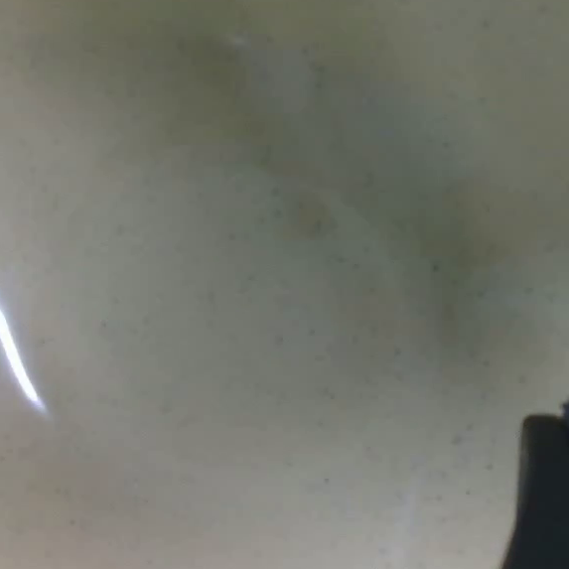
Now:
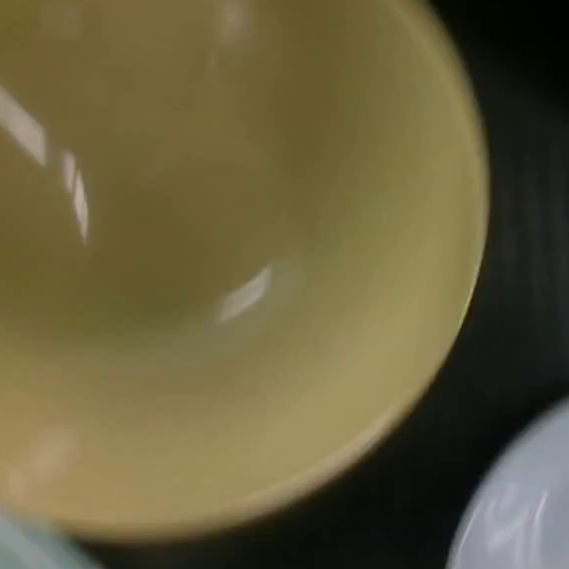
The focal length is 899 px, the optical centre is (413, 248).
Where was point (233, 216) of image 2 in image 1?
[296, 360]
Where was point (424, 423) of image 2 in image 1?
out of view
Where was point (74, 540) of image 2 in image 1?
out of view
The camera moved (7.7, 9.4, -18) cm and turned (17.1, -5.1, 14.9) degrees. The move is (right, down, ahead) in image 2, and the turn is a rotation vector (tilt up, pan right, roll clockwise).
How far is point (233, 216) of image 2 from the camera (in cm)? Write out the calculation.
In image 1: (296, 360)
Lens distortion: small
Without the rotation = (296, 360) rotated by (-17.1, 5.1, -14.9) degrees = (442, 666)
Shift in y = 666 - 216 = 450 px
Pixels from centre = 666 - 248 = 418 px
Depth = (focal length * move down - pixels from centre * move ahead) / shift = (899 * 9.4 - 418 * (-18)) / 450 = (8450.6 - (-7524)) / 450 = 15974.6 / 450 = 35.5 cm
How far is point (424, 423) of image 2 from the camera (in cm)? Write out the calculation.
In image 1: out of view, so can't triangulate
Estimated depth ~ 35.4 cm
